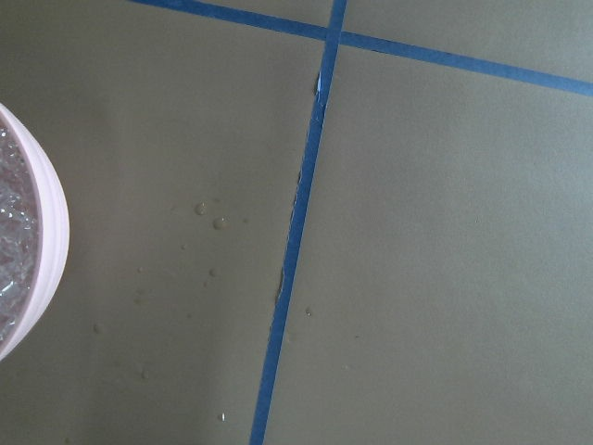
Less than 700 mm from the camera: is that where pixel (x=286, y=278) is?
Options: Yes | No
Yes
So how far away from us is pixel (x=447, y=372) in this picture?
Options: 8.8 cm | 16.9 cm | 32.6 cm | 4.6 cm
32.6 cm
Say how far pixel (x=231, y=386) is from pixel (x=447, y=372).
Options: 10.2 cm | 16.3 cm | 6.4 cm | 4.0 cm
16.3 cm
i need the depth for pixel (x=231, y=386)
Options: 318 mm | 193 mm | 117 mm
318 mm
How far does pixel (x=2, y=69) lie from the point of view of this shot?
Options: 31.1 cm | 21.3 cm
31.1 cm
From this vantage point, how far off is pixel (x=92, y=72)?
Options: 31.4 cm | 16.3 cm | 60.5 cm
31.4 cm
